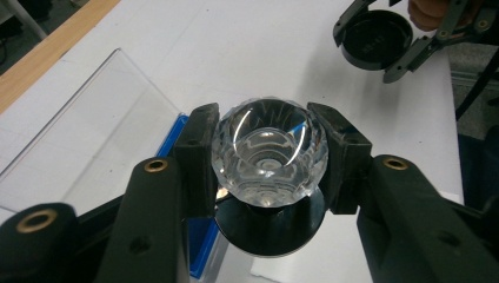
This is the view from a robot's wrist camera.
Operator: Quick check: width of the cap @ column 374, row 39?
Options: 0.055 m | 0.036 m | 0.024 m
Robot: 0.055 m
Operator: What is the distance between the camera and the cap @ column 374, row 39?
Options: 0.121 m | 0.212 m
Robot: 0.212 m
